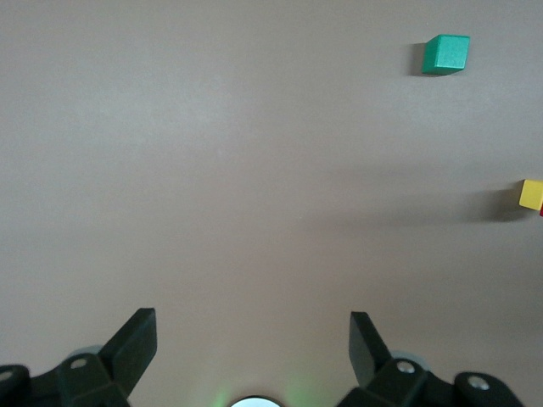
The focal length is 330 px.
If I tell a helper to swap the yellow block at <529, 198> with the green cube at <445, 51>, in which direction would they carry the green cube at <445, 51> across the image, left or right?
=> Right
If a robot mixed up left and right and fetched what it thought was the left one of the yellow block at <529, 198> and the green cube at <445, 51> in this image, which would it bring, the yellow block at <529, 198> or the green cube at <445, 51>?
=> The yellow block
